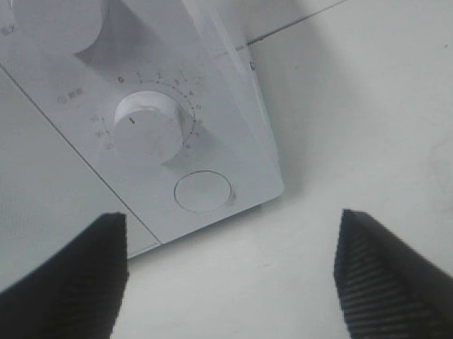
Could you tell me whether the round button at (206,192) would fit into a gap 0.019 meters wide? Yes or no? no
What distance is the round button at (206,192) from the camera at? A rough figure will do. Around 0.28 meters.
